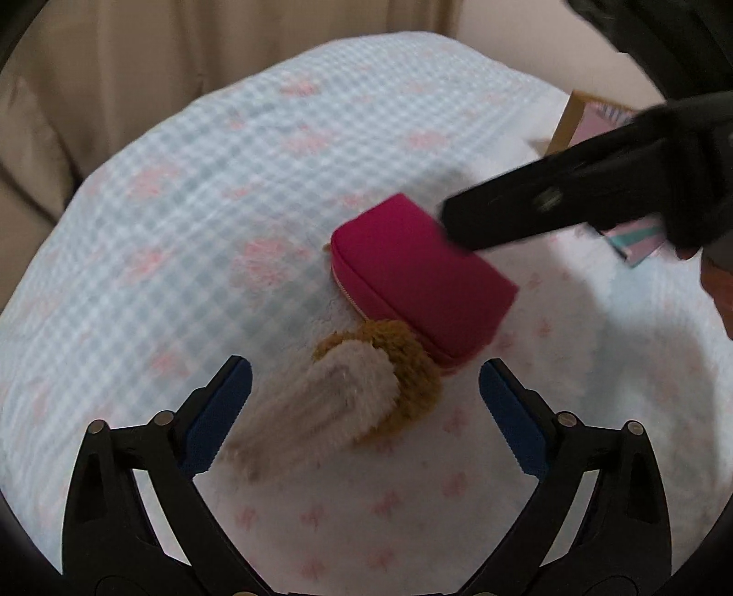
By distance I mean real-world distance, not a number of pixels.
The spot at (373, 323) and the spot at (358, 306) are 3 centimetres apart.
The spot at (359, 333) and the spot at (395, 159) are 18 centimetres apart.
The spot at (425, 225) and the spot at (433, 211) are 7 centimetres apart.
Of the spot at (289, 317) and the spot at (359, 333), the more distant from the viewpoint is the spot at (289, 317).
The spot at (433, 211) sits 21 centimetres from the camera.
The range from the camera to the spot at (373, 323) is 12 centimetres.
